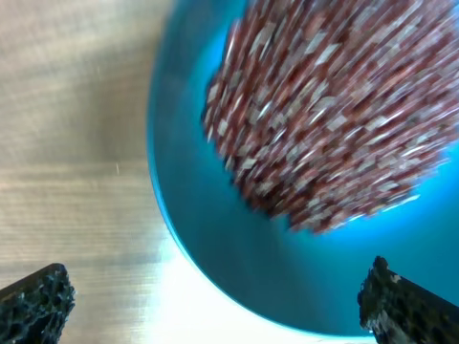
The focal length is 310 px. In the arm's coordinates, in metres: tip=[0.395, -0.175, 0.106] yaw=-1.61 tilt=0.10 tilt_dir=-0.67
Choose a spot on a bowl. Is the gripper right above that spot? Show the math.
Bowl: pixel (449, 239)
Where the gripper would land: (216, 235)
Error right in the picture ≈ 0.111 m
Error up in the picture ≈ -0.016 m
Picture right, in the arm's axes = (cos(yaw), sin(yaw)) = (cos(-1.61), sin(-1.61)) = (-0.039, -0.999)
Picture up, in the arm's axes = (-sin(yaw), cos(yaw)) = (0.999, -0.039)
Move = error right × picture right + error up × picture up = 0.111 × (-0.039, -0.999) + (-0.016) × (0.999, -0.039) = (-0.020, -0.110) m
Target = tip + move = (0.395, -0.175) + (-0.020, -0.110) = (0.375, -0.285) m
Length of the move = √((-0.020)² + (-0.110)²) = 0.112 m
Lined up (within 0.02 m)? 0.112 ≥ 0.02, so no
